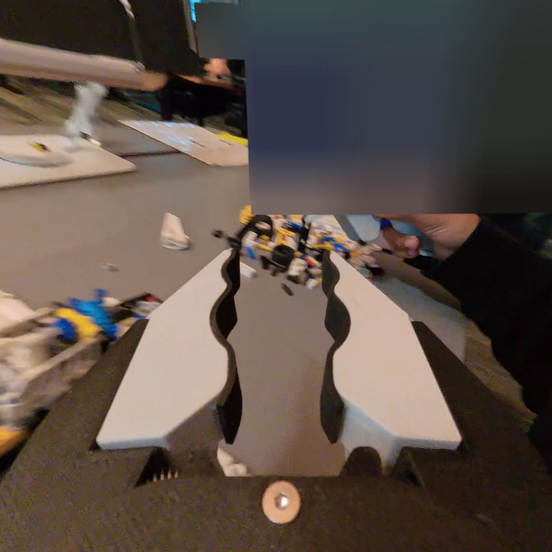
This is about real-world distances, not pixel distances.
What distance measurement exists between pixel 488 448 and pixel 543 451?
22.5 cm

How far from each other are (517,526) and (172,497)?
0.181 ft

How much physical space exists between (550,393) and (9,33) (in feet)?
1.93

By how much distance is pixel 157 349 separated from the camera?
8.4 cm

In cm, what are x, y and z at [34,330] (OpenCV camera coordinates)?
(-11.8, 2.7, 16.0)

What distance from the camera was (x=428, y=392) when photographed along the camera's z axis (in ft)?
0.23

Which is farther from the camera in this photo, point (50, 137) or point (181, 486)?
point (50, 137)

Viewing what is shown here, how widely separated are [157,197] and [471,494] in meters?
0.48

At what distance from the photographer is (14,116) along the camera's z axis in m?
2.83

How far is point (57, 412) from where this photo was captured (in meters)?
0.07

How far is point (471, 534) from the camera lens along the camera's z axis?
4.5cm

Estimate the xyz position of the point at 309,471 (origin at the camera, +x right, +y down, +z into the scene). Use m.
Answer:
(0.020, 0.118, 0.187)

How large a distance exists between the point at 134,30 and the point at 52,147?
0.694 feet

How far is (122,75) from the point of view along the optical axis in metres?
0.42

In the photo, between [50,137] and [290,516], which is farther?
[50,137]

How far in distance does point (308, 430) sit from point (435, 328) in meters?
0.21

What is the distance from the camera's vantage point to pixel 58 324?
0.16 m

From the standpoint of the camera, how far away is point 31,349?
0.15 meters

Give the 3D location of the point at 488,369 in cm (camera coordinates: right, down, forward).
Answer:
(37.1, 16.4, 53.6)

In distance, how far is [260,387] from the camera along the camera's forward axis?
0.23 metres
